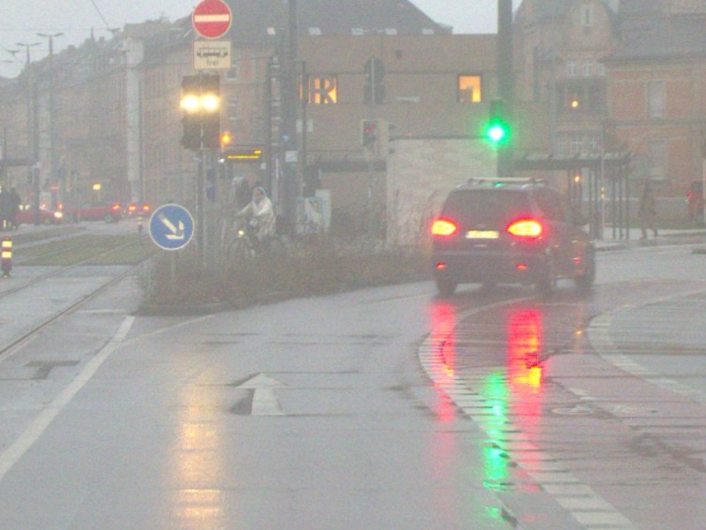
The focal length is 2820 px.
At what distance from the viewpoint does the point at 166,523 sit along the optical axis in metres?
36.9

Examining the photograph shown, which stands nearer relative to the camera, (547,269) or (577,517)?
(577,517)

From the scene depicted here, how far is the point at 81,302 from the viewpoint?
36982mm

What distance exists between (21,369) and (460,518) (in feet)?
19.9

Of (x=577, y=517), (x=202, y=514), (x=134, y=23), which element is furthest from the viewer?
(x=134, y=23)

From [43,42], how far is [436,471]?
299 inches

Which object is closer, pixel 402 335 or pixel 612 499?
pixel 612 499

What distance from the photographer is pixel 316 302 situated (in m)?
37.2

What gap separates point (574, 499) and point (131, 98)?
23.3 m

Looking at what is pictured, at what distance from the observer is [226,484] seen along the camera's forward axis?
37035 mm

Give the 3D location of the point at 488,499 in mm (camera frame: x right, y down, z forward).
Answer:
(1769, 3044, 36878)

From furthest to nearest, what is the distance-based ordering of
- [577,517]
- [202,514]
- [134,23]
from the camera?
[134,23], [202,514], [577,517]

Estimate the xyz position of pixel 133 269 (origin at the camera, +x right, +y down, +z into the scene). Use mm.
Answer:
(-2893, 69, 37085)

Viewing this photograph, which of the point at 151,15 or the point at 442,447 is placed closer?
the point at 442,447

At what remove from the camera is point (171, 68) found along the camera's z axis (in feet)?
121

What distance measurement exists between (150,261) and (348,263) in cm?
261

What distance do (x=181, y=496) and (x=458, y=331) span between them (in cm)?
751

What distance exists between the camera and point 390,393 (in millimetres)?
37123

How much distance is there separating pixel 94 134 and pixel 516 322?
6.06 m

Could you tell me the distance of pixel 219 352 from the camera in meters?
37.2

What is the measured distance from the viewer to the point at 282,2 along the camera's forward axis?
41.3 m

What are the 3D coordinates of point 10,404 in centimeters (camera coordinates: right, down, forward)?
(-447, 180, 3680)

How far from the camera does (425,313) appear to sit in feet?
122
